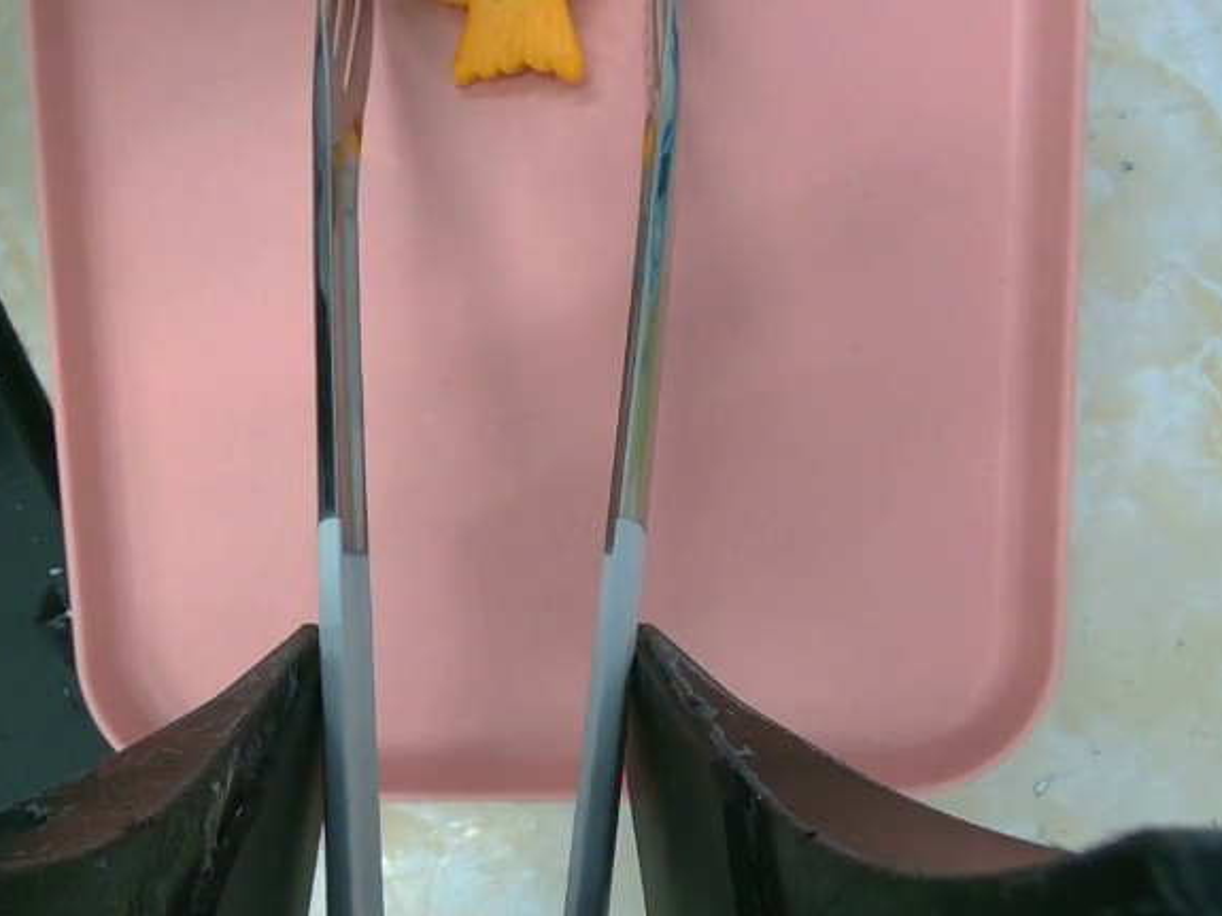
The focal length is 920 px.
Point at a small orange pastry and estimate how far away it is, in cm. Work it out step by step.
Location: (521, 41)
Endpoints: (460, 42), (577, 40)
Size in pixels = √((577 − 460)² + (42 − 40)²) = 117 px
Physical size ≈ 2.5 cm
Depth = focal length × physical size / size in pixels = 920 × 2.5 / 117 = 19.7 cm
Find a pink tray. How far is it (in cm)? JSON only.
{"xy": [878, 164], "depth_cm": 19.7}
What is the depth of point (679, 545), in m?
0.210
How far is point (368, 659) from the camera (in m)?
0.130
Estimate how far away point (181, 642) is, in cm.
21.9
